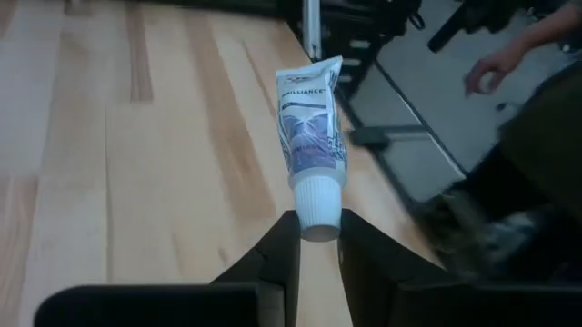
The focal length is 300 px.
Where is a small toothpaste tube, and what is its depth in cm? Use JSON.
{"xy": [312, 127], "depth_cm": 10.9}
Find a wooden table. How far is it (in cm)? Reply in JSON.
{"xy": [136, 182], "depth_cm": 24.0}
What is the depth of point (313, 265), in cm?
23.9
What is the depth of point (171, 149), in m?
0.270
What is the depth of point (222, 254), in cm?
22.3
